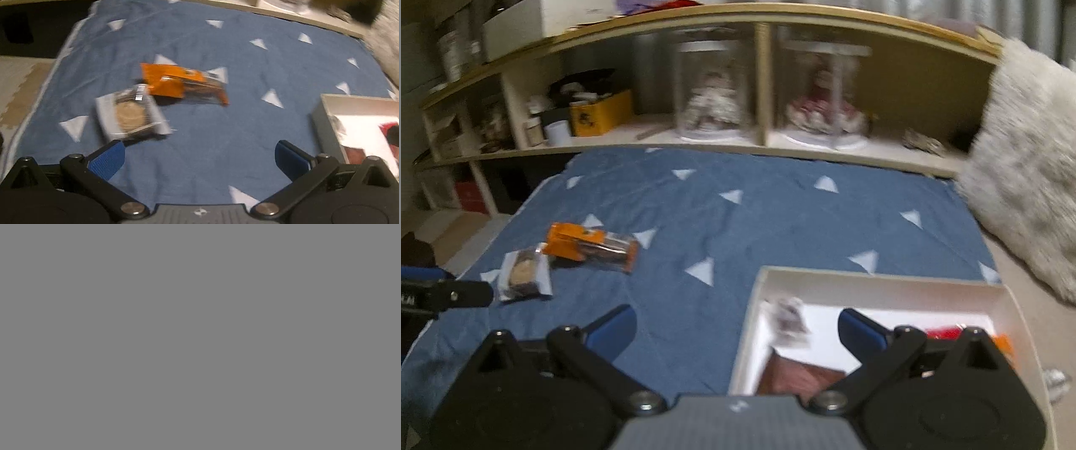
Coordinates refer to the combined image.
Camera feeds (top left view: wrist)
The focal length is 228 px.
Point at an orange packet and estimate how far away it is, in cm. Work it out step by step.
Location: (182, 84)
Opposite edges: (143, 77), (224, 88)
Span in the image = sqrt((224 - 143)^2 + (88 - 77)^2) = 82 px
Actual span: about 12.7 cm
Distance from the camera = focal length * actual span / span in the image = 228 * 12.7 / 82 = 35.3 cm
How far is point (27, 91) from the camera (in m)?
0.60
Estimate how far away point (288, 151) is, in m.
0.12
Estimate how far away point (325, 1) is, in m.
0.81
